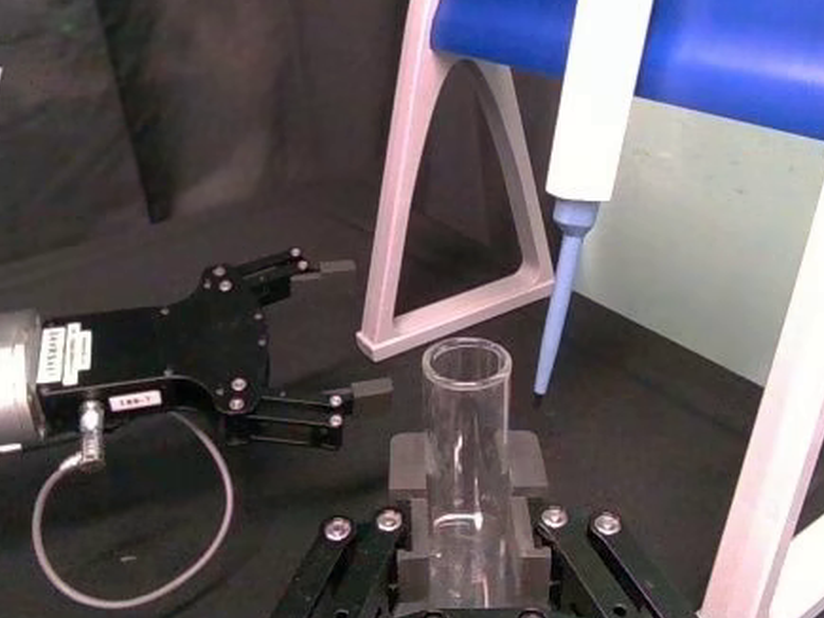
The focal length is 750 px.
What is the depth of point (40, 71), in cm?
64.4
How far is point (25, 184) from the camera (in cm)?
67.4
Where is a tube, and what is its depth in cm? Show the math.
Pixel: (466, 372)
Edges: (427, 474), (509, 472)
Apparent size = √((509 − 427)² + (474 − 472)²) = 82 px
Actual size ≈ 1.6 cm
Depth = focal length × actual size ÷ apparent size = 750 × 1.6 ÷ 82 = 14.6 cm
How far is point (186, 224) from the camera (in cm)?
74.1
